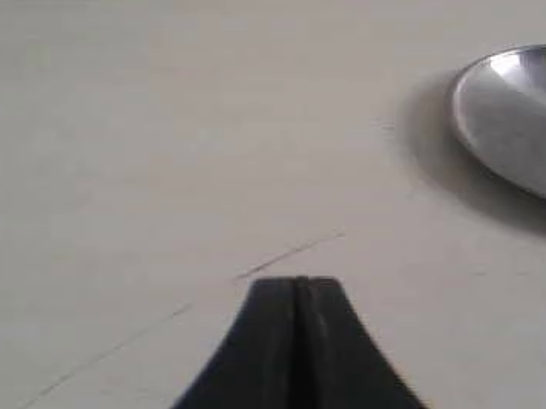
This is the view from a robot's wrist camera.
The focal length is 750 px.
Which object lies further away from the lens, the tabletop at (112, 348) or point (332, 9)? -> The farther one is point (332, 9).
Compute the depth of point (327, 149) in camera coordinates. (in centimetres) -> Close to 46.6 centimetres.
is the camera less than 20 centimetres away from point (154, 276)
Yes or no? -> No
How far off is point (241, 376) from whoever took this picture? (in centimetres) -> I'd say 8.7 centimetres.
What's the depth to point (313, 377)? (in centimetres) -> Roughly 9.0 centimetres.
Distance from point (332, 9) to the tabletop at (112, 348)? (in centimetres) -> Roughly 38.5 centimetres in a straight line.
